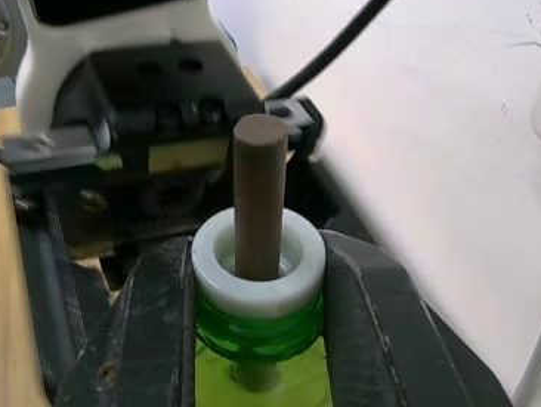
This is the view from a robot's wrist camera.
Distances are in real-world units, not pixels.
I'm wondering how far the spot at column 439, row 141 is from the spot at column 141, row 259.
32.8 cm
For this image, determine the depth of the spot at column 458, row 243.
38.7 cm
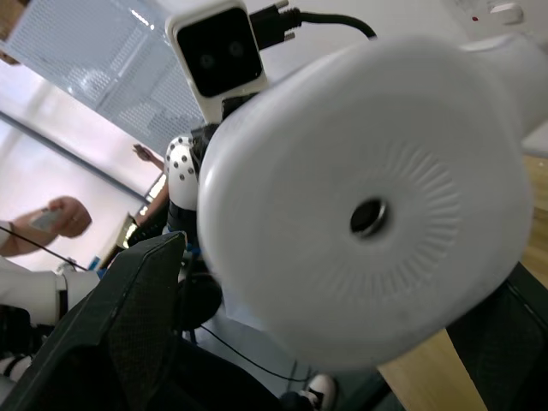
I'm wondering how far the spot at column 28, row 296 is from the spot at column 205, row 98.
25.3 cm
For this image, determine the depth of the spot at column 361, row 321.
6.9 cm
